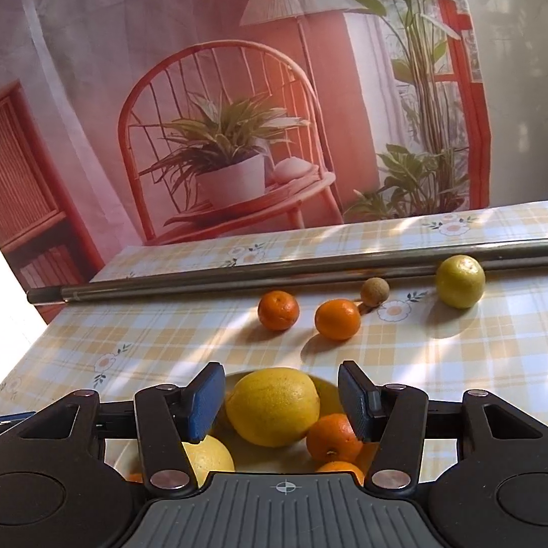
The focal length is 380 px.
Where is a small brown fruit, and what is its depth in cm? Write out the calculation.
Location: (374, 291)
Endpoints: (375, 277), (375, 308)
Apparent size = 308 - 277 = 31 px
Physical size ≈ 2.9 cm
Distance from the camera = focal length · physical size / apparent size = 380 · 2.9 / 31 = 35.5 cm
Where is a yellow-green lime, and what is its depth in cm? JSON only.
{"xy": [460, 281], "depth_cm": 29.4}
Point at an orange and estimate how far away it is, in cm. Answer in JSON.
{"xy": [333, 438], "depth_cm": 21.1}
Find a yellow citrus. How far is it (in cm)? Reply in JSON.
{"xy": [275, 405], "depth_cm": 22.7}
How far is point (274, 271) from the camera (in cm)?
40.9
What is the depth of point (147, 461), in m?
0.061
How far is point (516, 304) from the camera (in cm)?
28.9
